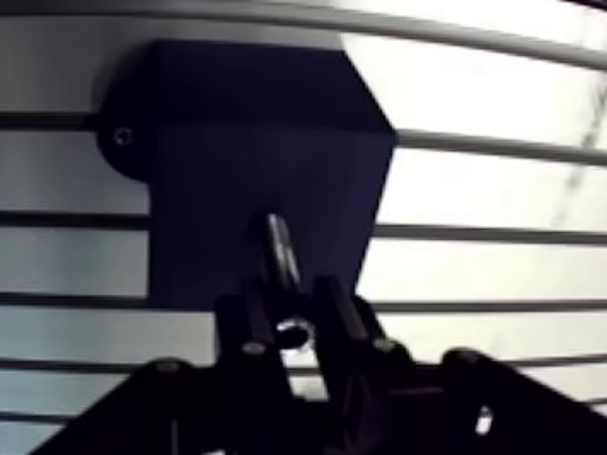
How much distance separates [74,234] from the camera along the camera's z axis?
0.929 ft

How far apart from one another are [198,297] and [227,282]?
1.1 centimetres

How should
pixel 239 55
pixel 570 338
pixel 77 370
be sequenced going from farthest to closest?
pixel 570 338, pixel 77 370, pixel 239 55

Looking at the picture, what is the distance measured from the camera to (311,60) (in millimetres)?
238

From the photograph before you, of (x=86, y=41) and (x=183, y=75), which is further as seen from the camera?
(x=86, y=41)

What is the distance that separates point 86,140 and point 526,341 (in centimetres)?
28.3

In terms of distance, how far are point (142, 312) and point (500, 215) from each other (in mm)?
186

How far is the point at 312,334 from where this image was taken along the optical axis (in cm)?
17.5

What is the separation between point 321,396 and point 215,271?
0.619 ft

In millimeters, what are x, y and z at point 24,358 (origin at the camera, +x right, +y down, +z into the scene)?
(-149, 72, 325)

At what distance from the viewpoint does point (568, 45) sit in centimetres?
26.9

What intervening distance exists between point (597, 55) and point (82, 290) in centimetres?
27.2

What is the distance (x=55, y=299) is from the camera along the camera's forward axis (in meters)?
0.308

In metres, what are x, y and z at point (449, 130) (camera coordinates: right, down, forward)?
(0.066, -0.043, 0.284)

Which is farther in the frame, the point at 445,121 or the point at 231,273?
the point at 445,121

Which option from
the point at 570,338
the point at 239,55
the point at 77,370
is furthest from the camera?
the point at 570,338

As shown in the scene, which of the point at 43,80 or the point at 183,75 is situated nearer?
the point at 183,75

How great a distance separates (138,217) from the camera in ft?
0.944

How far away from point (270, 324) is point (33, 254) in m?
0.177

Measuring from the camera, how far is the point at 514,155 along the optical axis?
0.301 m

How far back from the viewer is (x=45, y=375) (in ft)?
1.101

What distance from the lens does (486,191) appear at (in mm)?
309

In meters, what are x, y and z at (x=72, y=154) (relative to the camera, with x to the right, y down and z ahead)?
(-0.095, -0.031, 0.259)
